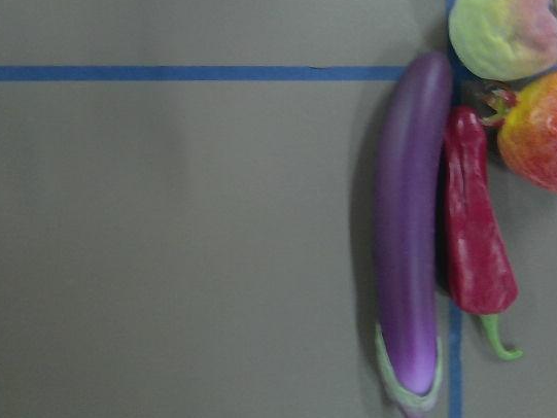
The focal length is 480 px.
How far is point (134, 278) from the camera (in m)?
0.317
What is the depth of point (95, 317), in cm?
31.4
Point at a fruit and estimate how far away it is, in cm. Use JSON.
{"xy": [518, 22], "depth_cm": 27.4}
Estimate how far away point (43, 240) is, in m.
0.312
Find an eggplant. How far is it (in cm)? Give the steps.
Location: (410, 140)
Opposite edges: (374, 234), (435, 236)
Apparent span = sqrt((435 - 374)^2 + (236 - 234)^2) = 61 px
Actual span: about 3.9 cm
Depth = focal length * actual span / apparent span = 480 * 3.9 / 61 = 30.7 cm
